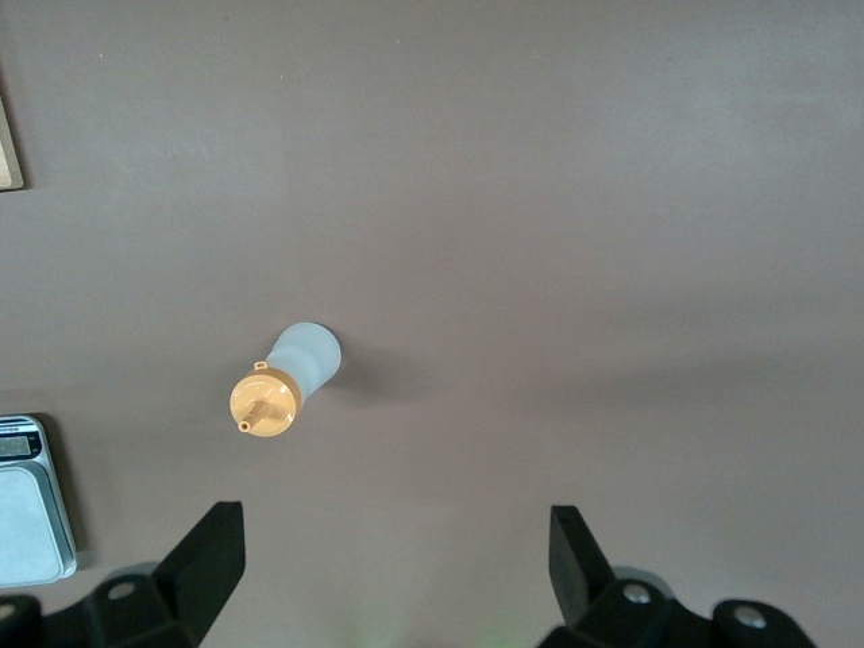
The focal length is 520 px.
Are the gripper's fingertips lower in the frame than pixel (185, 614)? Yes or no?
no
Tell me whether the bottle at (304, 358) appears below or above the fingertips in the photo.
above
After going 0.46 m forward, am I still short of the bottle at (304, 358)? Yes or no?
no
